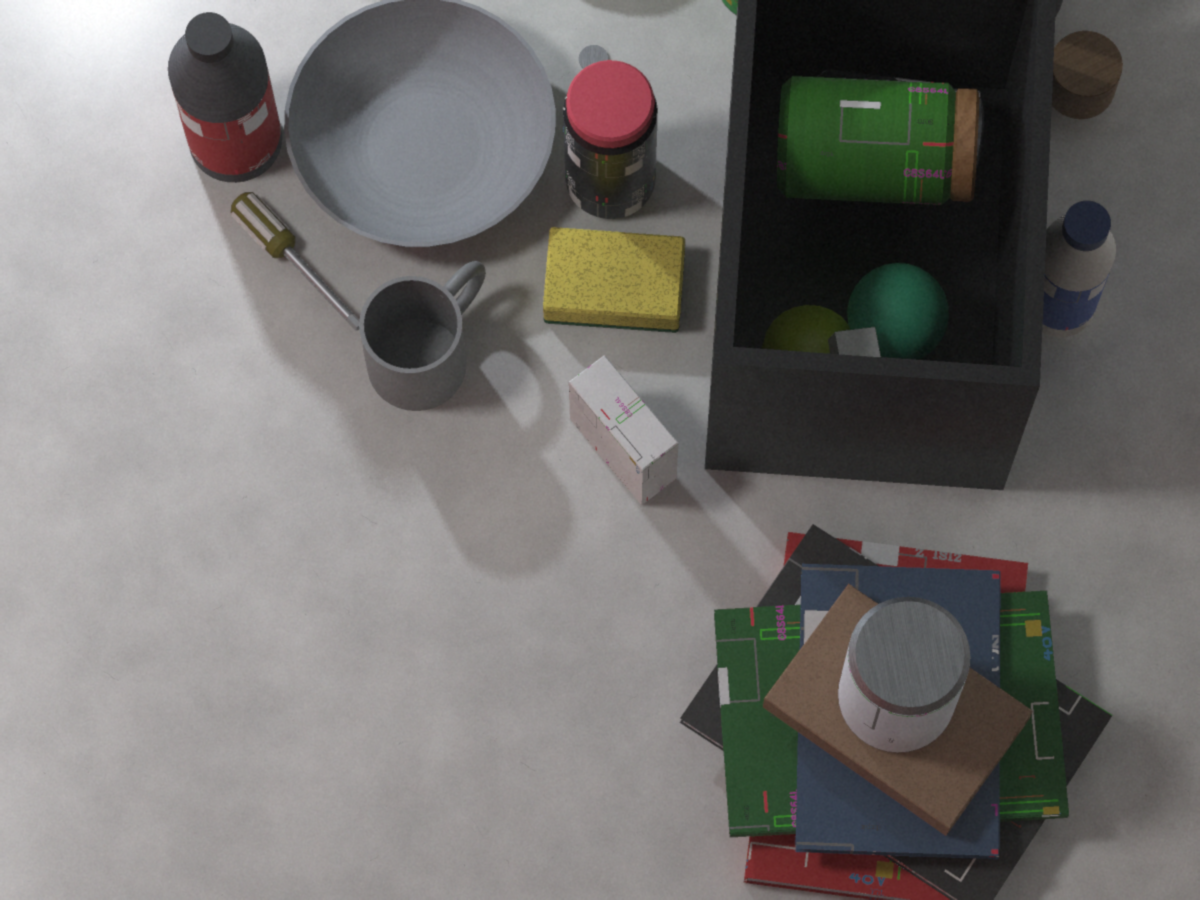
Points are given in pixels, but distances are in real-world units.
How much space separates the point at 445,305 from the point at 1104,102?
0.476m

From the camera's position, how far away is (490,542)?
8.012ft

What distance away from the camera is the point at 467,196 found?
2510 millimetres

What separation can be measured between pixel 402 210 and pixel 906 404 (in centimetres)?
41.2

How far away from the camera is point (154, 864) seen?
2378 millimetres

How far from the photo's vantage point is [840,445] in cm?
238.5

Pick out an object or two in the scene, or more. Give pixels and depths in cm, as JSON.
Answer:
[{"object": "bowl", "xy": [419, 121], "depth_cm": 252.9}, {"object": "mug", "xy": [418, 337], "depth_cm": 248.1}]

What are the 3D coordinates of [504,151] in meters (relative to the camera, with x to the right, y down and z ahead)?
(-0.065, -0.204, 2.516)

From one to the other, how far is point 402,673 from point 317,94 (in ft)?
1.332

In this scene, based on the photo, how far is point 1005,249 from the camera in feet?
7.982

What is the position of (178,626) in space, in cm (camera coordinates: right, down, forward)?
(-27.8, 11.7, 242.5)

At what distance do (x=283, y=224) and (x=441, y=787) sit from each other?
0.403 meters

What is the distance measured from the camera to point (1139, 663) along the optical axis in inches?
95.12

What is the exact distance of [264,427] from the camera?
2.467 m

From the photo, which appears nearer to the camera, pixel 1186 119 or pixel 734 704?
pixel 734 704

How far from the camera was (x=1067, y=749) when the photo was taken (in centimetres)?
236.5
